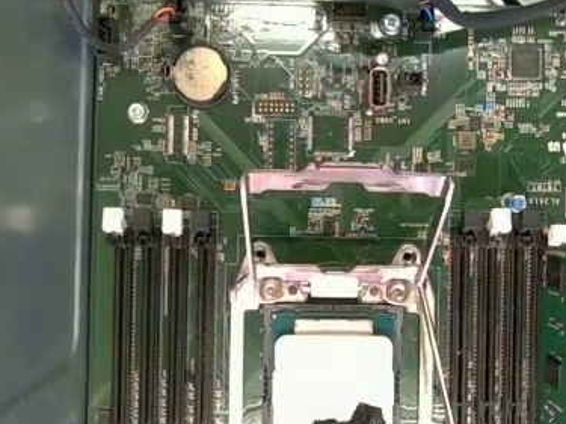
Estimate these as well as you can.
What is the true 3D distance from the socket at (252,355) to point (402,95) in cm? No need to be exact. 11 centimeters
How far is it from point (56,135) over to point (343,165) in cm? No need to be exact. 10 centimeters
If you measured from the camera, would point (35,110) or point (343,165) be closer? point (35,110)
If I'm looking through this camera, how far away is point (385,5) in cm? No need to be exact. 22 centimeters
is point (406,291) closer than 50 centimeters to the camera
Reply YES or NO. YES
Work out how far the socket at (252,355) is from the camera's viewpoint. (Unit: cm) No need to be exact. 22 centimeters
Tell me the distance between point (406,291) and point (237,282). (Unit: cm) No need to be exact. 6 centimeters
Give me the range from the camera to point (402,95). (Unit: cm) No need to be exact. 22 centimeters
